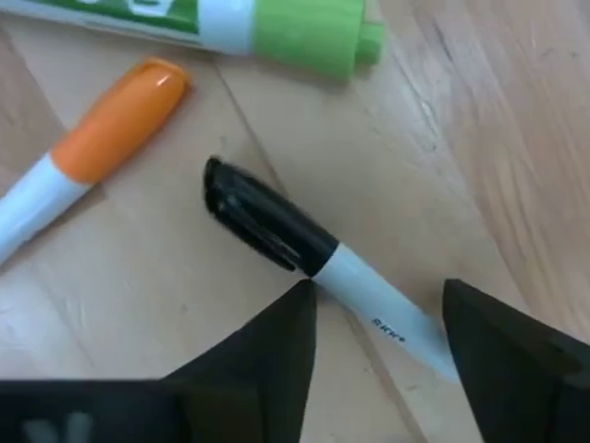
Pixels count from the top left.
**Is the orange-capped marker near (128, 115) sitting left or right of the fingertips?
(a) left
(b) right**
a

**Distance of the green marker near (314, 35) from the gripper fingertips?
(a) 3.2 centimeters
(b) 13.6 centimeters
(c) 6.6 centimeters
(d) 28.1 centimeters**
c

